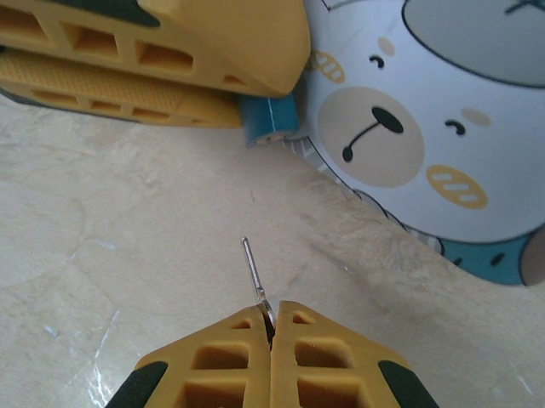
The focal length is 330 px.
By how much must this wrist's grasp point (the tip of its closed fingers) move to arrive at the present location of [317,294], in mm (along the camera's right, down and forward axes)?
(18, 5, 54)

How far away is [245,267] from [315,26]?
11.1cm

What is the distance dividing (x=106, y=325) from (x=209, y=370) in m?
0.12

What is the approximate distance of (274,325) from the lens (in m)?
0.08

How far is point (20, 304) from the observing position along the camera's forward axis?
16.8cm

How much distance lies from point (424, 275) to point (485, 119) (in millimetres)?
99

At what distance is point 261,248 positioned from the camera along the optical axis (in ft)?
0.53

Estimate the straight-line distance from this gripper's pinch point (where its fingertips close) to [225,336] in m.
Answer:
0.02

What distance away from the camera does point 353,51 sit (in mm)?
76

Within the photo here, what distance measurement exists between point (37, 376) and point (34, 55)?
147 millimetres

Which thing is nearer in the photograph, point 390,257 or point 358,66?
point 358,66

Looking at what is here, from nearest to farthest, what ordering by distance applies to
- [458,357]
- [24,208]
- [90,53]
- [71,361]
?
[90,53] → [458,357] → [71,361] → [24,208]

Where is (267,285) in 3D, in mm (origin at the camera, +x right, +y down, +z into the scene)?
(-3, 38, 153)

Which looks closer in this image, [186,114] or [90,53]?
[90,53]

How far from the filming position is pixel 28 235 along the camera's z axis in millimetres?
190

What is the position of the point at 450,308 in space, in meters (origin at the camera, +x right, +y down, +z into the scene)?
(0.073, 0.044, 0.136)

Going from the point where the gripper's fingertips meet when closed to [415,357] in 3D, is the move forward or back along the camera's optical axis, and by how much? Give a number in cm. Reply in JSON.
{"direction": "forward", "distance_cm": 3.6}

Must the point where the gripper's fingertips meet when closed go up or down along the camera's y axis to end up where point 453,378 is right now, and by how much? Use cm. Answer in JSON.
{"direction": "down", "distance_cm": 3.1}

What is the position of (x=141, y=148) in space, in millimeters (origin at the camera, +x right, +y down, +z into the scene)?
(-83, -34, 208)

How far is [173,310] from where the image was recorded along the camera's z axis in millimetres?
155

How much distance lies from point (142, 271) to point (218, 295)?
0.141ft

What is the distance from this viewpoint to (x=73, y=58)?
6.4 cm

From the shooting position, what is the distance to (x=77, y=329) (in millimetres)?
157

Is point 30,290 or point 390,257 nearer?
point 390,257

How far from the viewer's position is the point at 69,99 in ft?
0.28

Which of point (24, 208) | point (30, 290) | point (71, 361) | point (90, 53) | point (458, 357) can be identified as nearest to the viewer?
point (90, 53)

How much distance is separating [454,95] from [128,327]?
15.8 centimetres
